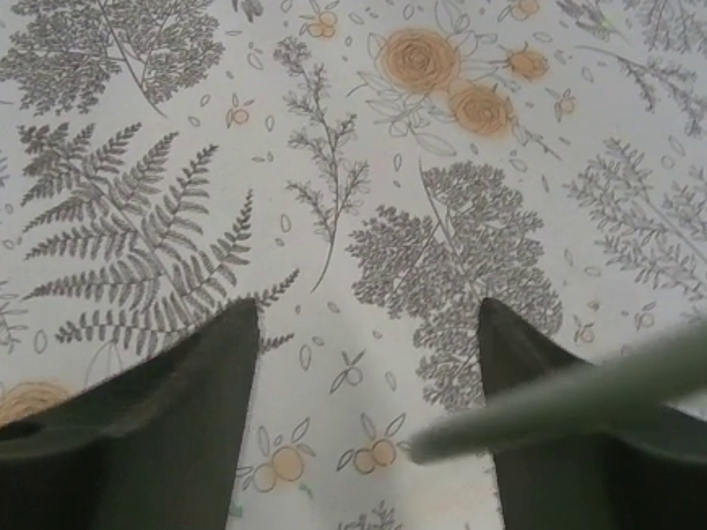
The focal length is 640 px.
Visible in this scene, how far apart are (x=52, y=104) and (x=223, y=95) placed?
0.258ft

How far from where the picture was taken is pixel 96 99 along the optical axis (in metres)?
0.298

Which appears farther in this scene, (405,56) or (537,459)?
(405,56)

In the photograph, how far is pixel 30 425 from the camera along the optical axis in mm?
79

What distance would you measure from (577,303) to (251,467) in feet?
0.494

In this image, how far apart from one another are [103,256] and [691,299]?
0.837 feet

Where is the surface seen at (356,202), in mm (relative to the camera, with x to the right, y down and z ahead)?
(2, -28, 286)

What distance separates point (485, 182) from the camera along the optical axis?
29.2cm

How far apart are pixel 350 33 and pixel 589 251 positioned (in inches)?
6.24

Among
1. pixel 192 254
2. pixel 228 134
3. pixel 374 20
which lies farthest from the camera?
pixel 374 20

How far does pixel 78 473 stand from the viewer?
0.062 metres

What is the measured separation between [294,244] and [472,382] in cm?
9.4

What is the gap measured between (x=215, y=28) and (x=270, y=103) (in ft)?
0.173

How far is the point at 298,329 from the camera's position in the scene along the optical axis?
26.5 centimetres

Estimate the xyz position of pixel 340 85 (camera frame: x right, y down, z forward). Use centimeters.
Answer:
(-0.6, -8.7, 30.7)

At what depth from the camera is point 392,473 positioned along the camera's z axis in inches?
9.73

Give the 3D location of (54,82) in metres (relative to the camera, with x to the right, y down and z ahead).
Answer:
(-0.141, -0.087, 0.300)

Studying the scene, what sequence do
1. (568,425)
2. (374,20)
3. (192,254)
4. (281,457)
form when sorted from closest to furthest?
1. (568,425)
2. (281,457)
3. (192,254)
4. (374,20)

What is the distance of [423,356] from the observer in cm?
26.3

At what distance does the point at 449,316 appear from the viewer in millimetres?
269

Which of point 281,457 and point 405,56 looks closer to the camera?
point 281,457

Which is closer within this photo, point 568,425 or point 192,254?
point 568,425

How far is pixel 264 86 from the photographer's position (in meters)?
0.305
